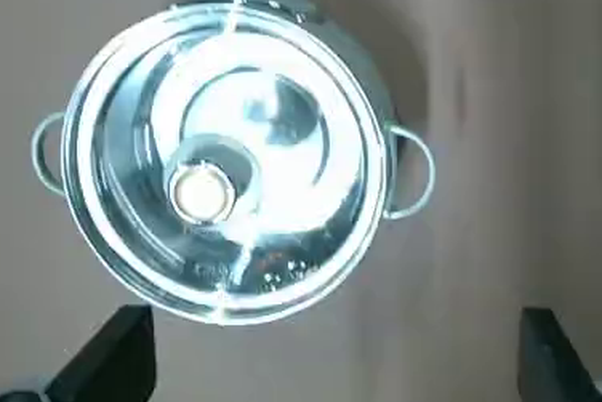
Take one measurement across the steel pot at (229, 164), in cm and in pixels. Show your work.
Actual span ≈ 24.9 cm
Edges: (117, 33), (347, 276)
Span in pixels = sqrt((347 - 117)^2 + (276 - 33)^2) = 335 px
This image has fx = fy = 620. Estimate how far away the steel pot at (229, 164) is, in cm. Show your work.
Depth = focal length * actual span / span in pixels = 620 * 24.9 / 335 = 46.1 cm
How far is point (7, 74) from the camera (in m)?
0.587
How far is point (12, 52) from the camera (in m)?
0.583
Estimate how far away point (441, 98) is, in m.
0.575
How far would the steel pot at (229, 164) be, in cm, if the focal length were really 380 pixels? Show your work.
Depth = focal length * actual span / span in pixels = 380 * 24.9 / 335 = 28.2 cm
